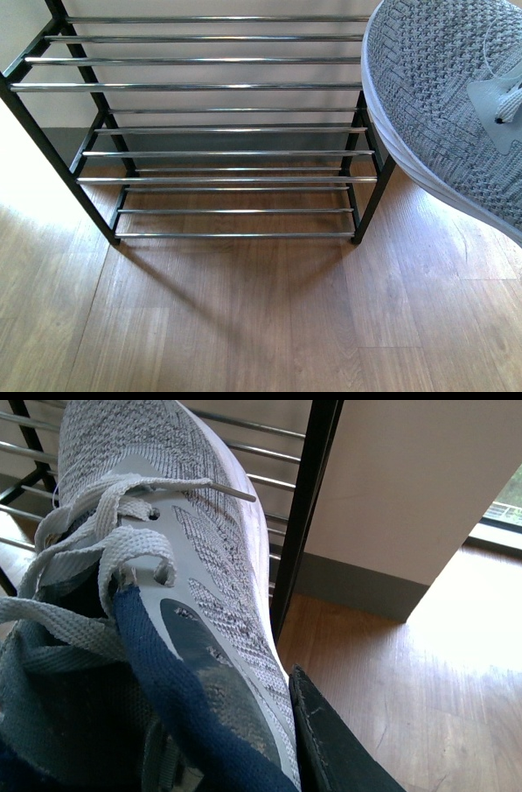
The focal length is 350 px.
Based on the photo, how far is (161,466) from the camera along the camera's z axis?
0.436ft

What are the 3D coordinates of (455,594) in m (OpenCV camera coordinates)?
(0.465, -0.003, 0.836)

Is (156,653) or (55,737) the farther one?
(55,737)

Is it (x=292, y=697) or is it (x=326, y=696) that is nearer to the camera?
(x=292, y=697)

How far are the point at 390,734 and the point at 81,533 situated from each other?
24.52 inches

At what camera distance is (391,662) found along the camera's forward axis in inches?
27.16

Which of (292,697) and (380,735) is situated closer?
(292,697)

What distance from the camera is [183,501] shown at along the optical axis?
11.4 centimetres

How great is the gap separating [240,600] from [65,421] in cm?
12.5

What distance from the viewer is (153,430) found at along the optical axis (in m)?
0.142

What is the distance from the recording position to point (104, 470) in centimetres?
13.5

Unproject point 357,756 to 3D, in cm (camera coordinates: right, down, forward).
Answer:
(1.8, 3.0, 6.5)

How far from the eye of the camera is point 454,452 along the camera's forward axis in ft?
1.482

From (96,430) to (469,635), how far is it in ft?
2.691

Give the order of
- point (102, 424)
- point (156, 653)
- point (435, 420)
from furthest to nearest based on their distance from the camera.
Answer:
point (435, 420) → point (102, 424) → point (156, 653)

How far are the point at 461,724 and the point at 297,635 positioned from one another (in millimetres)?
331

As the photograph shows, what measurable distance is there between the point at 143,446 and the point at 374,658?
0.642 metres

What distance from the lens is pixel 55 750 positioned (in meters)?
0.085

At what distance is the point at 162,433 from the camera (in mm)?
141

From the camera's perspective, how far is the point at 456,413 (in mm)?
420

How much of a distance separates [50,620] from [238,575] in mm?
52

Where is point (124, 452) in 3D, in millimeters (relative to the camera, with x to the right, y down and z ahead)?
(-55, -58, 138)

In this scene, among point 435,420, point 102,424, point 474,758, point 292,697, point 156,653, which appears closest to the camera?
point 156,653
